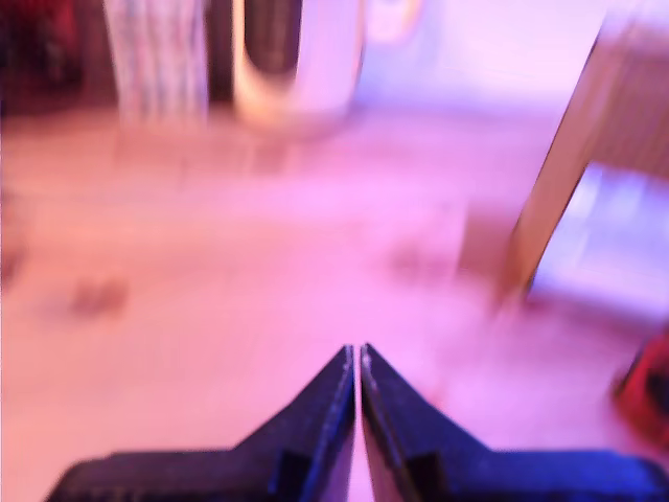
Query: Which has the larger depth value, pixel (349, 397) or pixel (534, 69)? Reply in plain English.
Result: Of pixel (349, 397) and pixel (534, 69), the more remote from the camera is pixel (534, 69).
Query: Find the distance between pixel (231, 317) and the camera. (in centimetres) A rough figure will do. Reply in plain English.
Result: Looking through the camera, pixel (231, 317) is about 33 cm away.
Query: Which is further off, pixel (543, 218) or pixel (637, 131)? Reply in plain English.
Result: Of pixel (543, 218) and pixel (637, 131), the more remote from the camera is pixel (543, 218).
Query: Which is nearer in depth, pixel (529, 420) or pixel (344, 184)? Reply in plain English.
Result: Of pixel (344, 184) and pixel (529, 420), the one nearer the lens is pixel (529, 420).
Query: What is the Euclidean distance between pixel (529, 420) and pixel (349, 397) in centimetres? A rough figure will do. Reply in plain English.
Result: Pixel (349, 397) lies at a distance from pixel (529, 420) of about 24 cm.
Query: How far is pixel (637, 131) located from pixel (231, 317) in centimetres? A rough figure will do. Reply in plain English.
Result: Pixel (637, 131) and pixel (231, 317) sit about 29 cm from each other.
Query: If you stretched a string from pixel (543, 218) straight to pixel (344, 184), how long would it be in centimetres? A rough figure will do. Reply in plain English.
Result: Pixel (344, 184) lies at a distance from pixel (543, 218) of about 22 cm.
